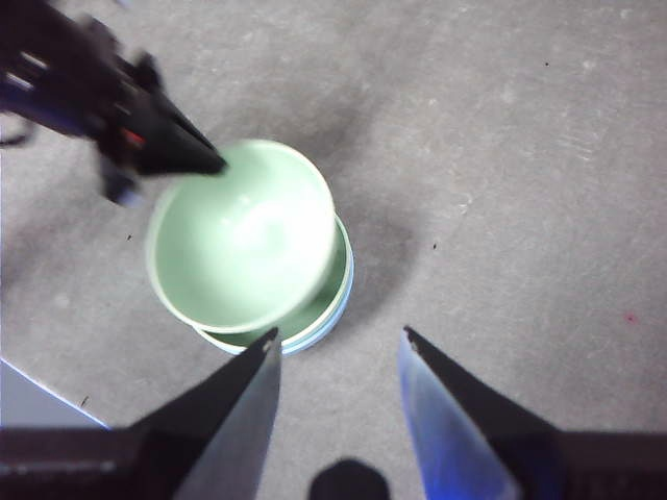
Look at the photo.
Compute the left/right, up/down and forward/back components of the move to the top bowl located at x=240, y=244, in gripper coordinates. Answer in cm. 7.6 centimeters left, 5.2 centimeters down, 21.5 centimeters forward
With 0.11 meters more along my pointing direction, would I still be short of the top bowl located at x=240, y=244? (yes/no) yes
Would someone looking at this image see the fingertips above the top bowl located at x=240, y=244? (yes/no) no
